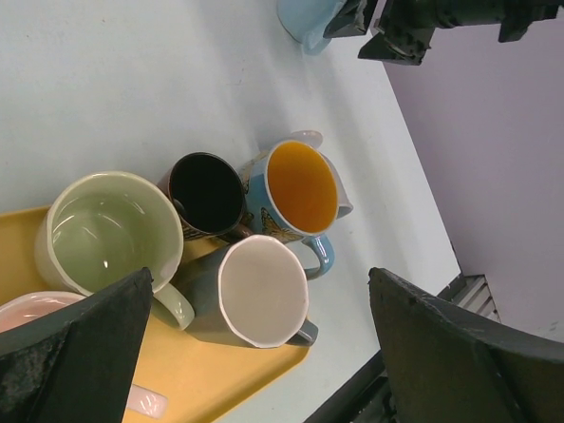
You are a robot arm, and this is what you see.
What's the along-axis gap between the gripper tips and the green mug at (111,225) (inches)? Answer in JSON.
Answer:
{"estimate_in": 4.8}
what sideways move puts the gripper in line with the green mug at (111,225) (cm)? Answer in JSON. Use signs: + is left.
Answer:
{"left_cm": 12.7}
